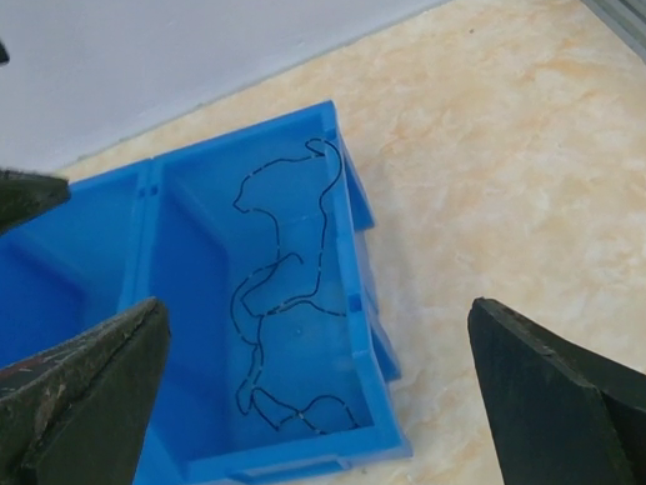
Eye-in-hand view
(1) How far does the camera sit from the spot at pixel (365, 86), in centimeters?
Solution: About 56.8 cm.
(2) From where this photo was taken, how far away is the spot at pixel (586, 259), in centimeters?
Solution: I'd say 38.9 cm.
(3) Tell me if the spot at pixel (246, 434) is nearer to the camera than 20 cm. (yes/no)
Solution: no
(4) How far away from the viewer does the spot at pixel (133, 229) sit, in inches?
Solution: The spot at pixel (133, 229) sits about 15.5 in away.
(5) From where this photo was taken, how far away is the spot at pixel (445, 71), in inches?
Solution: It's about 21.3 in away.
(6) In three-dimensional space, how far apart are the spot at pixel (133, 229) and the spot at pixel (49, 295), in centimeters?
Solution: approx 14.9 cm
